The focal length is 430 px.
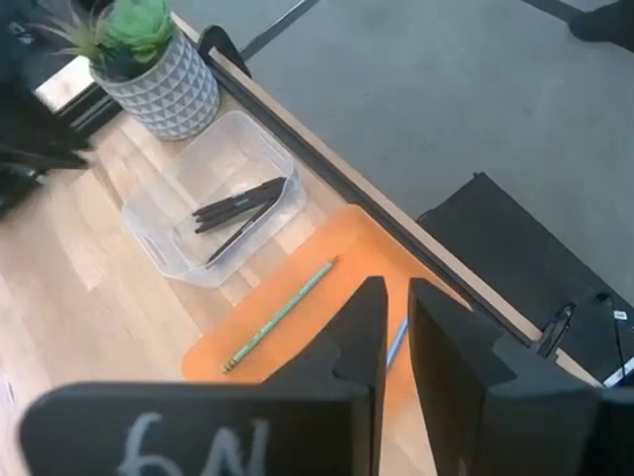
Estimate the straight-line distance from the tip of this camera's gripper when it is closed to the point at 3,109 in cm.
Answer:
34.1

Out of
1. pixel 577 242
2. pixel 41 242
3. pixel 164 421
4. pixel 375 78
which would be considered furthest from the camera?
pixel 375 78

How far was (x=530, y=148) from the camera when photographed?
1371mm

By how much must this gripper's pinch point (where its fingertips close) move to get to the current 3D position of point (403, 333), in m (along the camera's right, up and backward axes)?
(0.075, -0.085, -0.346)

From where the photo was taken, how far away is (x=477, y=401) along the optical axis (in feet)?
0.203

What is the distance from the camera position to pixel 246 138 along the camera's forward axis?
24.75 inches

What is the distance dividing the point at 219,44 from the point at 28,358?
0.541 metres

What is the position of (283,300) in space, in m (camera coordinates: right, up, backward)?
(-0.039, -0.074, -0.515)

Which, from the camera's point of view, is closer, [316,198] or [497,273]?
[316,198]

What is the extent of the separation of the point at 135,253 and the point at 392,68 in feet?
4.558

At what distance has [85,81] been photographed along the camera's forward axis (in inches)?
31.07

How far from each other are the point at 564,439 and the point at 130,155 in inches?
28.84

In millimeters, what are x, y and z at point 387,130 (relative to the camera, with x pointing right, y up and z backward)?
(266, 401, -1571)

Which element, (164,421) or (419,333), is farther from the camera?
(419,333)

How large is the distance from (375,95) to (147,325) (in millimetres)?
1350

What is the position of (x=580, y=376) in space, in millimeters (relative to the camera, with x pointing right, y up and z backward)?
(246, -129, -378)

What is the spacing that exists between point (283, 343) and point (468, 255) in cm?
45.8

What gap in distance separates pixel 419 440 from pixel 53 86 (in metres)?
0.845

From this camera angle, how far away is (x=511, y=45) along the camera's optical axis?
5.069 ft

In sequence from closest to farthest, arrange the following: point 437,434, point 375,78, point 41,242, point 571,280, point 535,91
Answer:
point 437,434
point 41,242
point 571,280
point 535,91
point 375,78

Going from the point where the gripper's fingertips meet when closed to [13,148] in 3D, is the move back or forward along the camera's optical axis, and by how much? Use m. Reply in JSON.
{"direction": "forward", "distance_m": 0.215}

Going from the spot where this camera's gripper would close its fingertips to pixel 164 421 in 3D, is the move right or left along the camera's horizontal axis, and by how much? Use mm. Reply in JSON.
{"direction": "left", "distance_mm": 32}

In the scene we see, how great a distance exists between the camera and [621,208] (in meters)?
1.207

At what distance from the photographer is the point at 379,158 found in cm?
153.5

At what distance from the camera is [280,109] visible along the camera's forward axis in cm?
63.3

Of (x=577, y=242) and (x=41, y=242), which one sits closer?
(x=41, y=242)

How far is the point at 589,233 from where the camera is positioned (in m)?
1.210
